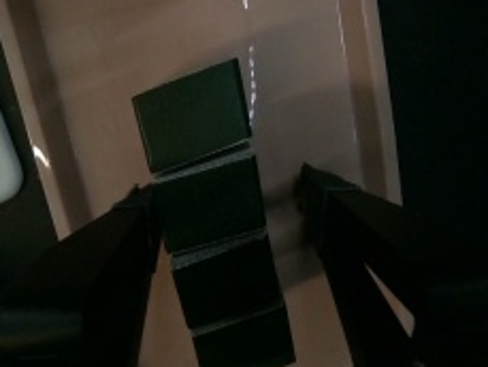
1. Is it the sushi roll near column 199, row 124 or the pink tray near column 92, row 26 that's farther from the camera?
pink tray
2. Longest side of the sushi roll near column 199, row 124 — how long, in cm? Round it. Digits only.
4
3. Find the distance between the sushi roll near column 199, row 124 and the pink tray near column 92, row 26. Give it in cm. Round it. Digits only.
6
